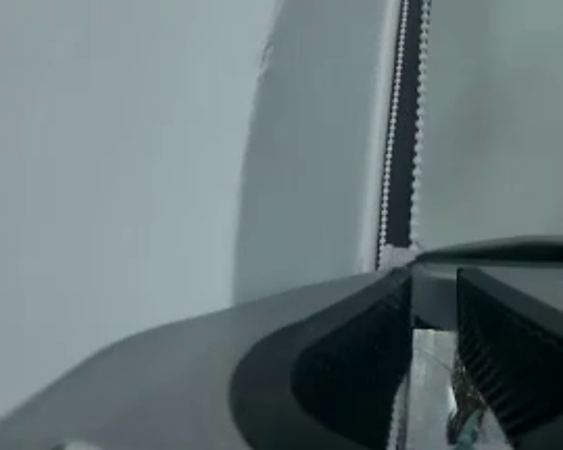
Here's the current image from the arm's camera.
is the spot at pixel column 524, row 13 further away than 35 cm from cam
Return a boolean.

False

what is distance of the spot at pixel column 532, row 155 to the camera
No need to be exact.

19 cm

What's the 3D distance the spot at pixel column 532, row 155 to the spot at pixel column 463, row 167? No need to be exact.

6 cm

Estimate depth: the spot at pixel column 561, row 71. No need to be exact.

17 cm

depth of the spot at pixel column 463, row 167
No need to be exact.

22 cm

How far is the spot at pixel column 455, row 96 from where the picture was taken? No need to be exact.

21 cm

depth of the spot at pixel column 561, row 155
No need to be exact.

18 cm

